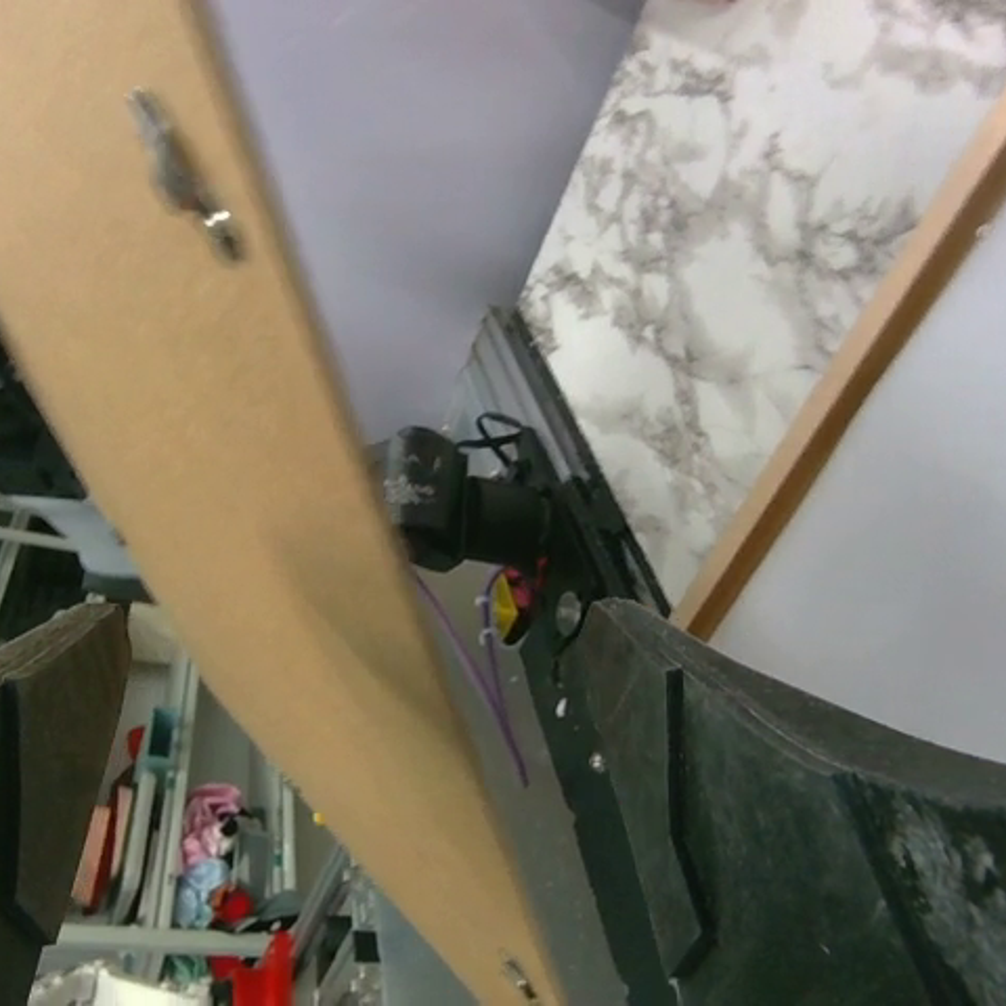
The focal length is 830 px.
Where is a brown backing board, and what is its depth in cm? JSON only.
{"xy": [996, 158], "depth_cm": 29.0}
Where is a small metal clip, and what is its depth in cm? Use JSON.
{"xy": [177, 177], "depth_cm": 9.9}
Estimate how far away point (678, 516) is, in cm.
46.6
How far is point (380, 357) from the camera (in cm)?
84.5
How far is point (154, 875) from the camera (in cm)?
202.5
